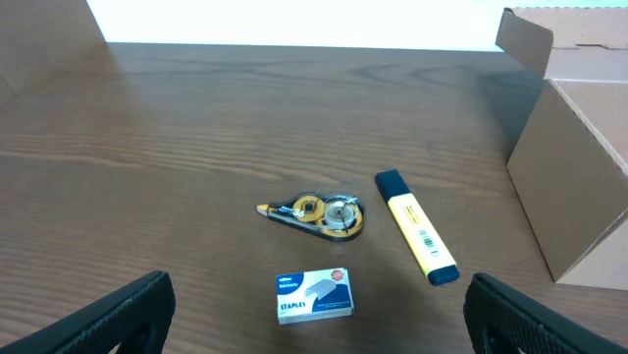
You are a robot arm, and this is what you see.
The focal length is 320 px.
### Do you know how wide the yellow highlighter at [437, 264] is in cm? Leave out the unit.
2.4

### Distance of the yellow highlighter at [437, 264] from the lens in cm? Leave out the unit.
23.9

